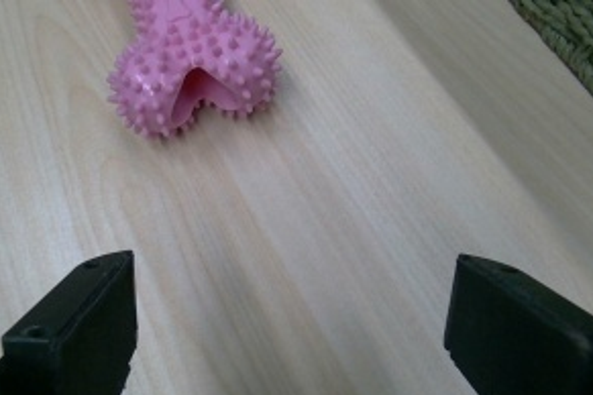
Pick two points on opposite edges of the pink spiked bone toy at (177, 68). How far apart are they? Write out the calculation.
Actual size ≈ 5.3 cm
Edges: (117, 68), (280, 68)
Apparent size = 280 - 117 = 163 px
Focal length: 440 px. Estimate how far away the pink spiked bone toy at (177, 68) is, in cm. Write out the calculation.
Distance = focal length × actual size / apparent size = 440 × 5.3 / 163 = 14.3 cm
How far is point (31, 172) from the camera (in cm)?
16.7
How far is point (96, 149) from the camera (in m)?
0.167
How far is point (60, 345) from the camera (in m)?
0.063
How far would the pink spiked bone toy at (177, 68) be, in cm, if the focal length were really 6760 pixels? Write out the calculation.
Distance = focal length × actual size / apparent size = 6760 × 5.3 / 163 = 219.8 cm
